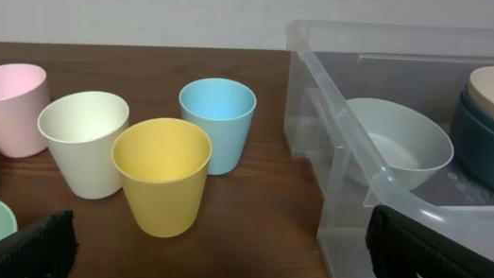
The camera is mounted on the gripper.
1. If the left side of the image is trimmed away right up to the gripper, is the yellow cup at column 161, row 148 removed?
yes
2. Which side of centre would the dark blue bowl at column 485, row 151 appear on in a copy of this photo wrongly mirrored left-to-right twice, right or left?
right
